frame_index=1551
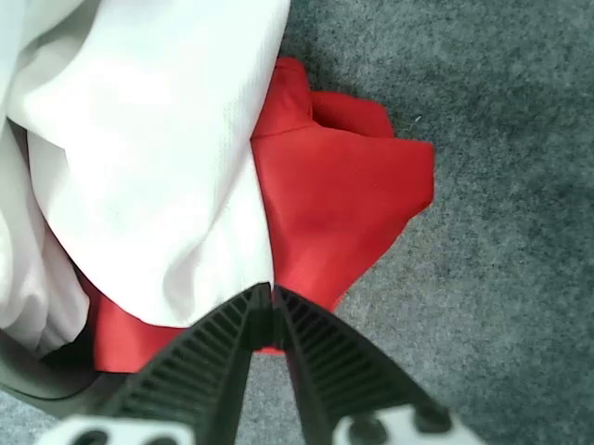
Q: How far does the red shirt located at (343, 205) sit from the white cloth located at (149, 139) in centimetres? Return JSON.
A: {"value_cm": 6.7}
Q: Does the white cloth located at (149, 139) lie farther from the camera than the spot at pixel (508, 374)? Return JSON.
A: {"value": false}
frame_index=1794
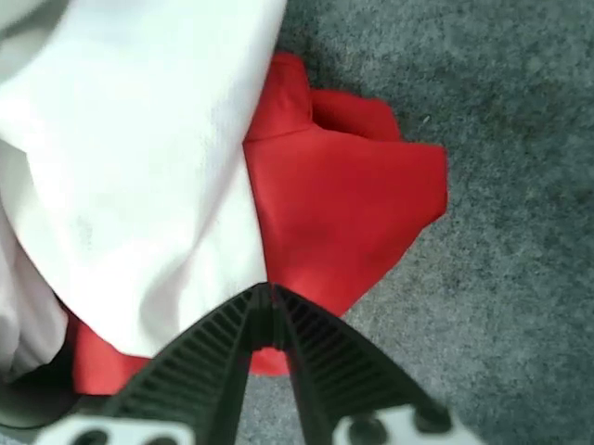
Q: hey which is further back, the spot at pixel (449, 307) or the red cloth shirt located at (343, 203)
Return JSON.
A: {"value": "spot at pixel (449, 307)"}
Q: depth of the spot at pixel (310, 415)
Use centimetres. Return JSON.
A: {"value_cm": 8.7}
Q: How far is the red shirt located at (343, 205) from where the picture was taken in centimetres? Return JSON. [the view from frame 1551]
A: {"value_cm": 14.6}
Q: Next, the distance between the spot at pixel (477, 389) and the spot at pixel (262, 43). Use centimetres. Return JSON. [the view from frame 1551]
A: {"value_cm": 20.3}
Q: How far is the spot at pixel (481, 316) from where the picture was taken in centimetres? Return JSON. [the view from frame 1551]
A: {"value_cm": 21.6}
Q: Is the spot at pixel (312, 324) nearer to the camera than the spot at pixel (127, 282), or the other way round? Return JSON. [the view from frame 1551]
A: {"value": "spot at pixel (312, 324)"}
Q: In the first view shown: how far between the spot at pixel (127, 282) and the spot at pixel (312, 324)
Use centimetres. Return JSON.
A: {"value_cm": 6.4}
